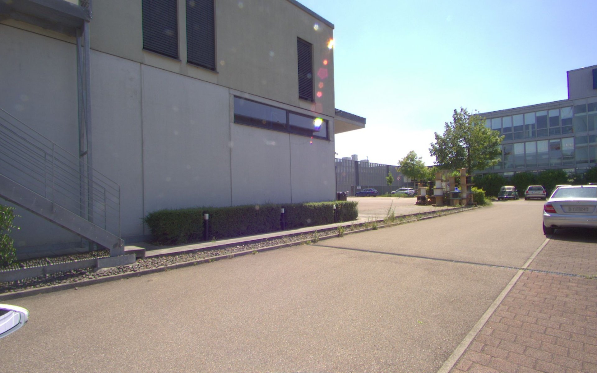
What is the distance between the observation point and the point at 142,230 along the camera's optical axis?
333 inches

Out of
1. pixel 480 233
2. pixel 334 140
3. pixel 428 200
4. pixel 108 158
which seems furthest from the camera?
pixel 428 200

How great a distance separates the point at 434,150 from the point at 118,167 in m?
35.3

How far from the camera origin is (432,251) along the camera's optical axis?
24.2 ft

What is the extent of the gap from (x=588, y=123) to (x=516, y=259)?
140ft

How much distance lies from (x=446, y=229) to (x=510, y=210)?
38.0ft

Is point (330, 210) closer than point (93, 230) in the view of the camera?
No

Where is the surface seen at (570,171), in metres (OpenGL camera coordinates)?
(30.41, 2.19, -34.14)

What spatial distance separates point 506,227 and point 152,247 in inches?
480

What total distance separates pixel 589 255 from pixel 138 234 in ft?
35.2

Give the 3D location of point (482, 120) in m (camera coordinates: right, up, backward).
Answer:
(20.72, 7.74, -34.43)

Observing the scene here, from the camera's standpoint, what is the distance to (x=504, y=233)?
10.00 m

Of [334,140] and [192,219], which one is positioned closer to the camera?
[192,219]

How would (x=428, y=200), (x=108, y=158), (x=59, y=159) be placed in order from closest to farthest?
(x=59, y=159) < (x=108, y=158) < (x=428, y=200)

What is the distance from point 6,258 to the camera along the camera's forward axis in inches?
201

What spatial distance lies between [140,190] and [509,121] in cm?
4646

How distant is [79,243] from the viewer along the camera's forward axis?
7353mm

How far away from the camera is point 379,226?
40.8 feet

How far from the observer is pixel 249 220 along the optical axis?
376 inches

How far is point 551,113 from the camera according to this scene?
1492 inches

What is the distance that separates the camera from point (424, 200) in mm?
25802

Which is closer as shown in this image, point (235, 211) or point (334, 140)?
point (235, 211)

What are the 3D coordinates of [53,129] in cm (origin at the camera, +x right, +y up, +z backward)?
(-572, 140, -710)
